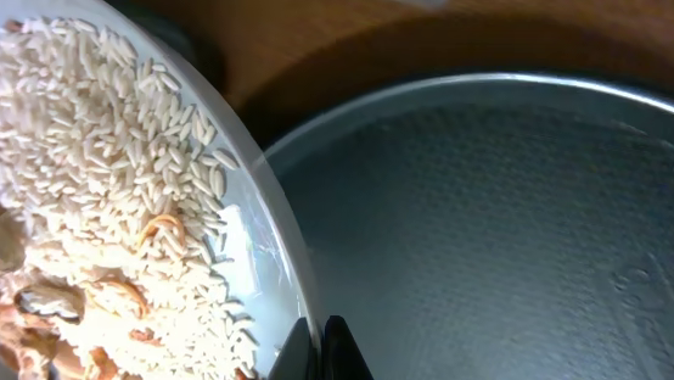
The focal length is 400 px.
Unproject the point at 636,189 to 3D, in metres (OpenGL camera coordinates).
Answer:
(0.138, 0.000, -0.185)

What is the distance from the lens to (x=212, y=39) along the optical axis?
21.1 cm

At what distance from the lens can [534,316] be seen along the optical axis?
0.692 ft

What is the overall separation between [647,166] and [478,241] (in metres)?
0.081

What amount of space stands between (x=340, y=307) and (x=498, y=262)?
9.2 cm

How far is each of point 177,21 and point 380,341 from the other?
0.704 feet

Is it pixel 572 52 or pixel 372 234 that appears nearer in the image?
pixel 572 52

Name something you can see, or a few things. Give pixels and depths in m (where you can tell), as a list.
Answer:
- round black tray (483, 246): 0.207 m
- white plate (265, 227)

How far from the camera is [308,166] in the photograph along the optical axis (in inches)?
8.46

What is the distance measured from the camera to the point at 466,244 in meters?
0.208

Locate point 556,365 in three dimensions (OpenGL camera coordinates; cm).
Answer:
(12.0, -9.6, -21.6)

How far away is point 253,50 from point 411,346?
0.188 meters

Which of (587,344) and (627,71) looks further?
(587,344)

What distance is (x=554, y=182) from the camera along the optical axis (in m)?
0.192

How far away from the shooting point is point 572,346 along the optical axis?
0.692 ft

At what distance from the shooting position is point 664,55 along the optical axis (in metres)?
0.176

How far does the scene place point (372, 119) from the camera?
0.658 ft
